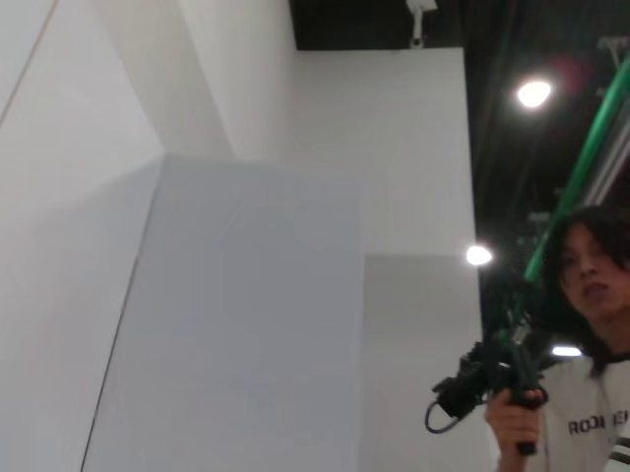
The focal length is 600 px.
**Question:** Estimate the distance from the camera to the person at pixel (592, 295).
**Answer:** Roughly 1.13 m from the viewpoint.

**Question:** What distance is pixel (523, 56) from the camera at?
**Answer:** Maybe 3.85 m.

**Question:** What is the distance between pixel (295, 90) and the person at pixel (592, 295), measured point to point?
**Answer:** They're about 1.86 m apart.

